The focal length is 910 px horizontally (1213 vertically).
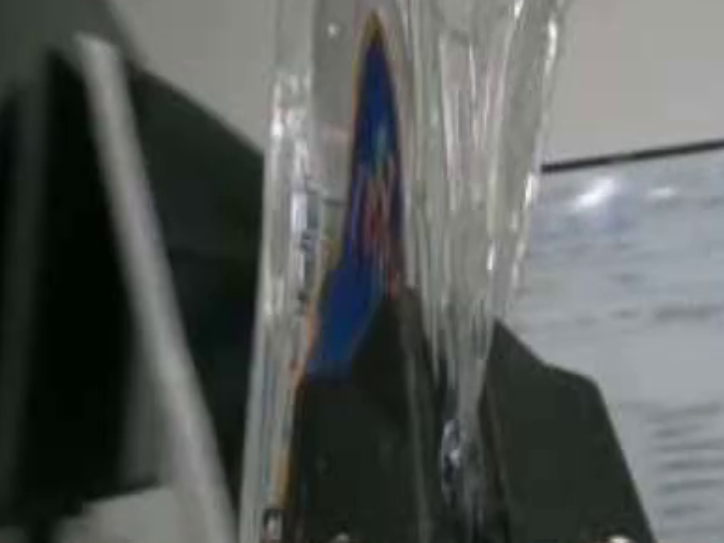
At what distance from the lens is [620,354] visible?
94.21 inches

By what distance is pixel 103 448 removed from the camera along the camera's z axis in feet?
3.849

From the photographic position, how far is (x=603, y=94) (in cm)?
252.9

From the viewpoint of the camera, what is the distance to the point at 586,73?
2538 mm

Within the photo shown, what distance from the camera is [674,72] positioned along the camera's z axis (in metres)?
2.527

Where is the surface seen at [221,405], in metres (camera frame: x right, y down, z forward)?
(-0.179, 0.131, 1.158)

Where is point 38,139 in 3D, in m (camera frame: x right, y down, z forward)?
(-0.370, -0.111, 1.043)

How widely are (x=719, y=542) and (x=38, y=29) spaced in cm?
199.3

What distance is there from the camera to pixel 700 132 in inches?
98.63

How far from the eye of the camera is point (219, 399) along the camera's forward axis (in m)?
1.157

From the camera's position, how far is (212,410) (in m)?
1.148

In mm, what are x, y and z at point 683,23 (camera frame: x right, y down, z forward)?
(890, -510, 2542)

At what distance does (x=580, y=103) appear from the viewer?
99.57 inches
